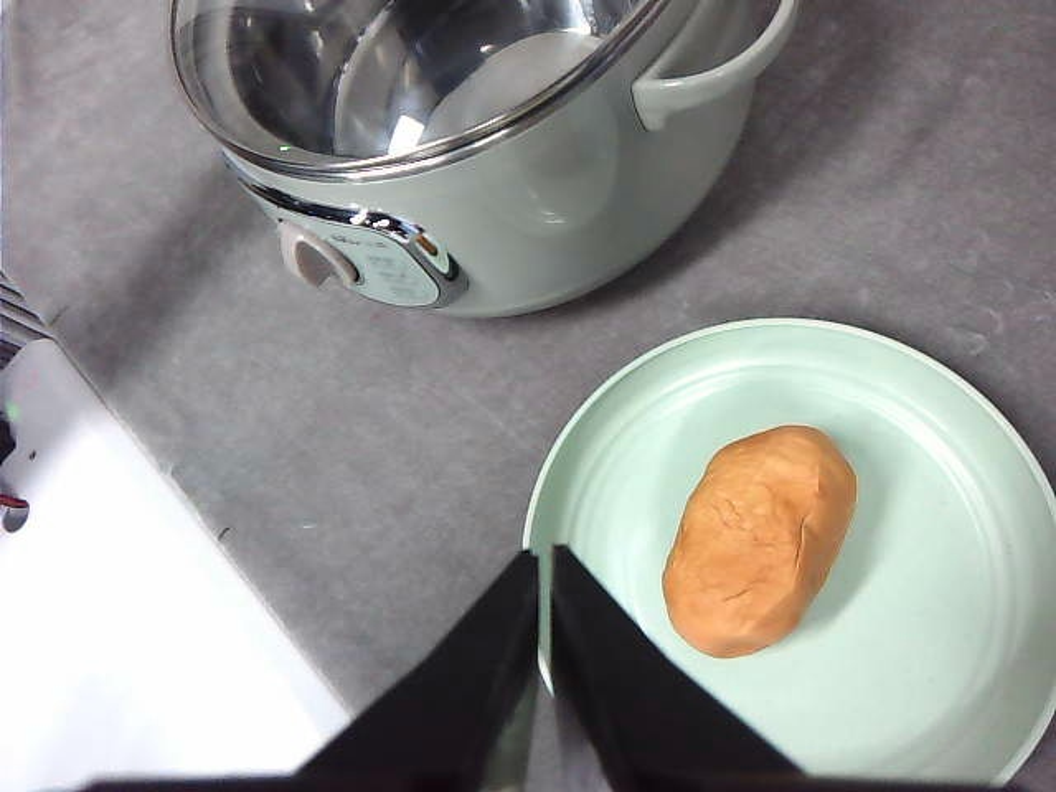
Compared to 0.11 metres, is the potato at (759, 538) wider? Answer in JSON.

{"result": false}

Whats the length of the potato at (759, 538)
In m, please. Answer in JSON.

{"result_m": 0.091}

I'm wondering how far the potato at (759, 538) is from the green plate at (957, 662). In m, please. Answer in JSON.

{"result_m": 0.089}

